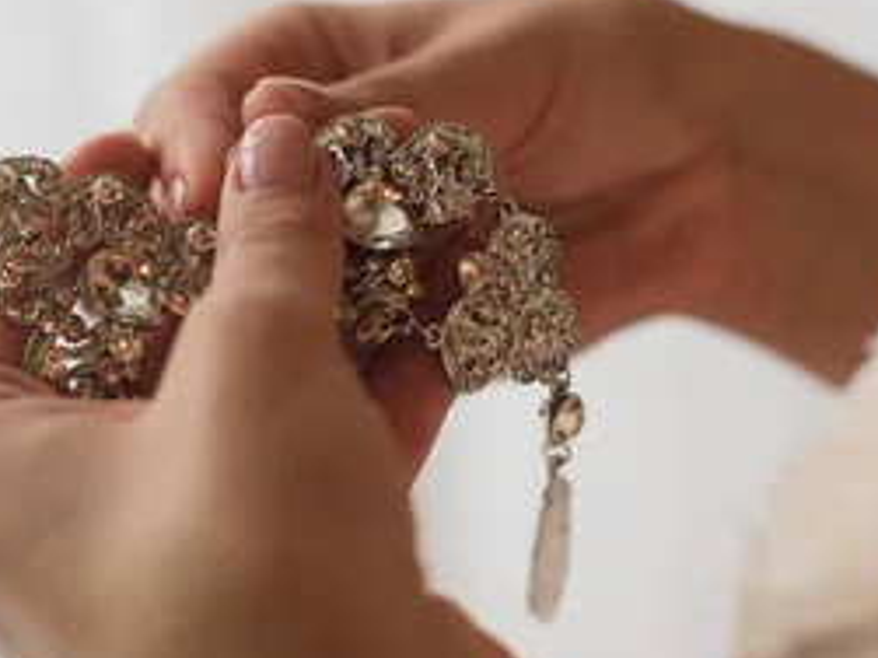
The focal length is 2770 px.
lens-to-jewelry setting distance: 38 centimetres
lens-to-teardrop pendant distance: 42 centimetres
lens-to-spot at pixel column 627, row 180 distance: 47 centimetres
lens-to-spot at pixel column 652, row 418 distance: 58 centimetres
